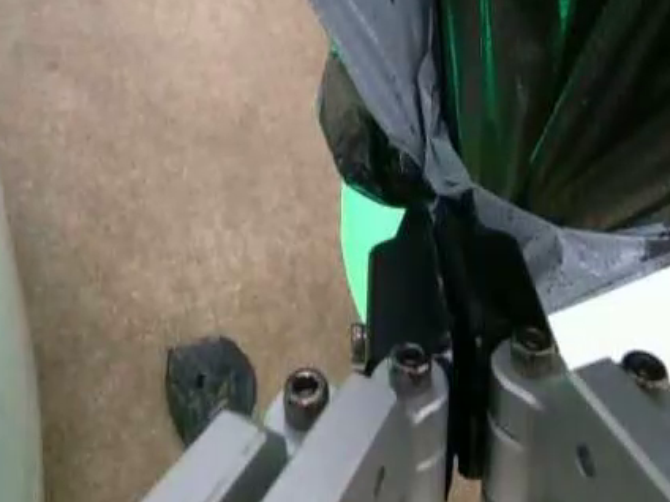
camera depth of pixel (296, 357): 42.4 cm
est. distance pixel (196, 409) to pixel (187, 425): 1.0 cm
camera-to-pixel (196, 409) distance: 36.7 cm
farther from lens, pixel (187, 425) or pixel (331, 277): pixel (331, 277)
